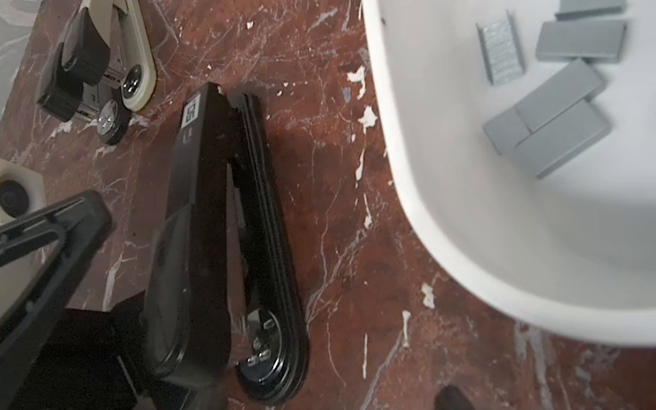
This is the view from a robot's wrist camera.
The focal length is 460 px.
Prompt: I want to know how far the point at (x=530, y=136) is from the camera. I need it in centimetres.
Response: Estimated at 16.4cm.

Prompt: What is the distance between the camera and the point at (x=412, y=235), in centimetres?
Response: Roughly 19.2cm from the viewpoint.

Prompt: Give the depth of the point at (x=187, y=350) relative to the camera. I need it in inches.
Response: About 6.6in.

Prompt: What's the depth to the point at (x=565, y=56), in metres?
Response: Roughly 0.162m from the viewpoint.

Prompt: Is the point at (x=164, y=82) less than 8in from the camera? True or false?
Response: false

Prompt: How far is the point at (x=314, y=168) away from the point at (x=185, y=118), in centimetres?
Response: I get 7.6cm.

